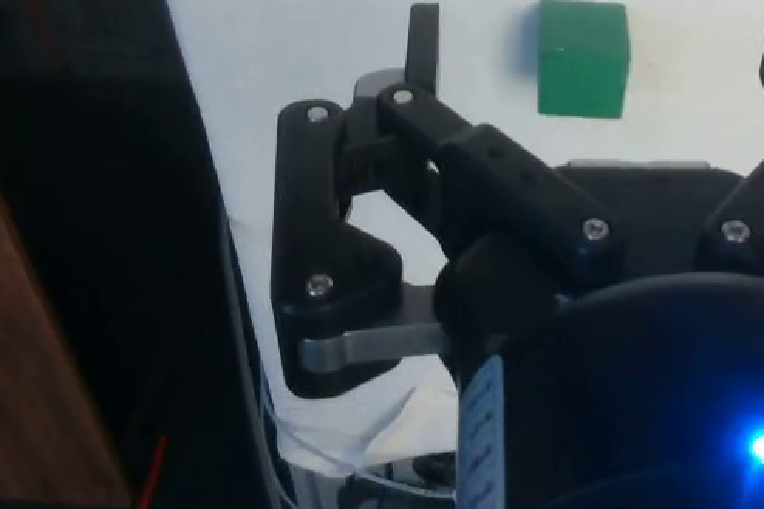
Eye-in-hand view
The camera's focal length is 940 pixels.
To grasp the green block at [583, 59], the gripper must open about 5.0 centimeters.
